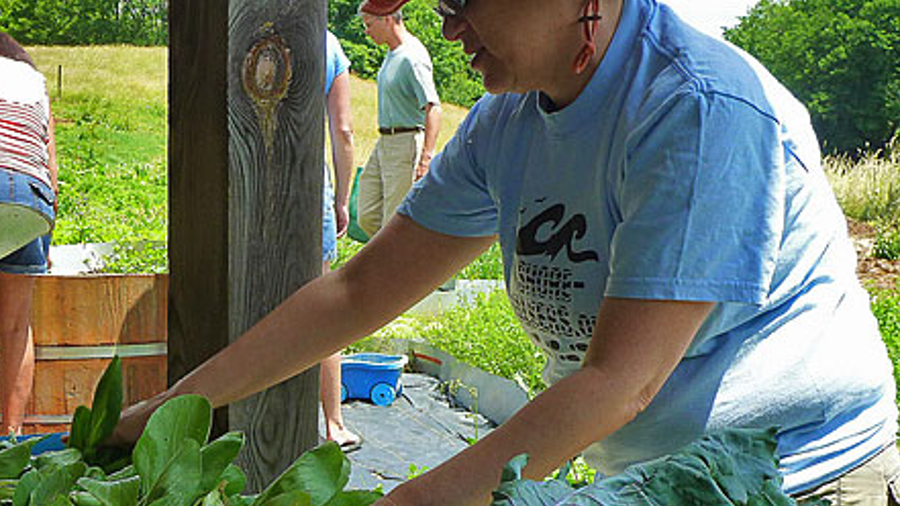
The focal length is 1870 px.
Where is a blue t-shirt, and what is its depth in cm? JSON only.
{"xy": [678, 231], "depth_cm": 266.7}
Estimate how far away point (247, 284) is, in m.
3.21
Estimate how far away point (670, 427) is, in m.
2.87
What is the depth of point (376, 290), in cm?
308.5
